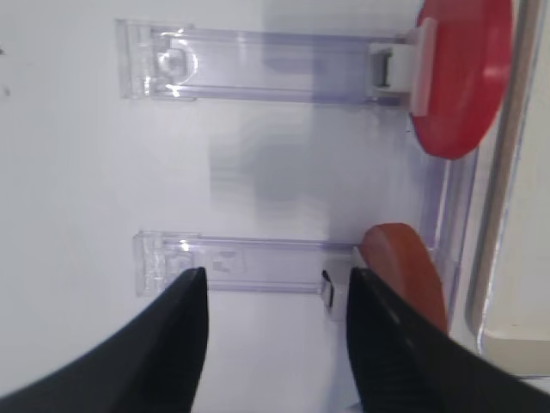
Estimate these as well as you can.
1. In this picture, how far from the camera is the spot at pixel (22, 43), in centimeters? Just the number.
21.5
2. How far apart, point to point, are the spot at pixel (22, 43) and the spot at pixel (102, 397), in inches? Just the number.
8.3
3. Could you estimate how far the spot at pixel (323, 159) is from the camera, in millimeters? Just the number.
236
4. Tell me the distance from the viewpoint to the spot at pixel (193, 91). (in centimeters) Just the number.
22.4
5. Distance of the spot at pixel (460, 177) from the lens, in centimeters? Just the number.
24.0
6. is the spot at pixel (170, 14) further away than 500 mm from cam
No.
